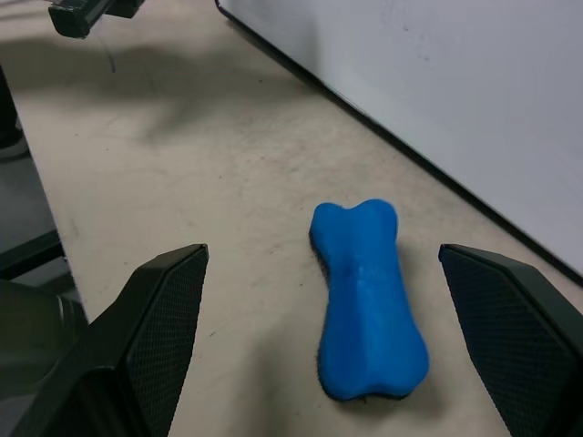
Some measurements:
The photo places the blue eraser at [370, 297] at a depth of 0.13m.
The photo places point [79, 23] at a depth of 0.18m.
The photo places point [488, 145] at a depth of 0.16m.
